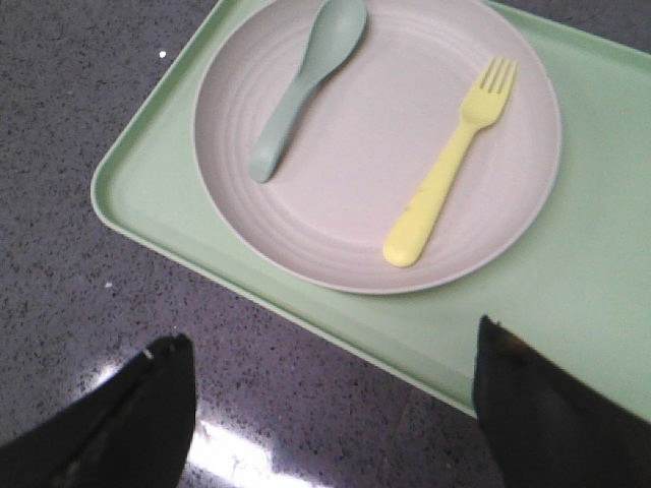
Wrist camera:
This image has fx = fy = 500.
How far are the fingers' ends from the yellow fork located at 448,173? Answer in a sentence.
The yellow fork located at 448,173 is located 22.2cm from the end effector's fingertips.
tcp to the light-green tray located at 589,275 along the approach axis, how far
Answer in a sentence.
Counting only the direction the gripper points, the light-green tray located at 589,275 is ahead of the jaw tips by 17.3cm.
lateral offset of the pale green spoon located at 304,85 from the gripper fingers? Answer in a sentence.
Centering the tool tip on the pale green spoon located at 304,85 calls for a sideways translation of 1.7cm to the left.
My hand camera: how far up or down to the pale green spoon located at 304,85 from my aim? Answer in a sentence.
In the eye-in-hand camera, the up/down gap between the gripper's aim and the pale green spoon located at 304,85 is 4.4cm up.
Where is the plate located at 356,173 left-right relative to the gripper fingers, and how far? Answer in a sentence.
The left-right offset of the plate located at 356,173 with respect to the end effector is 1.8cm to the right.
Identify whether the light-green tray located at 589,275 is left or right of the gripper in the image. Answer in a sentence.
Measured against the claw, the light-green tray located at 589,275 lies right.
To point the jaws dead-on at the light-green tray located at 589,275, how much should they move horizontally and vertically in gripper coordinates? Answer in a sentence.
The alignment correction needed for the light-green tray located at 589,275 in the end effector's frame is 15.3cm to the right and 5.7cm down.
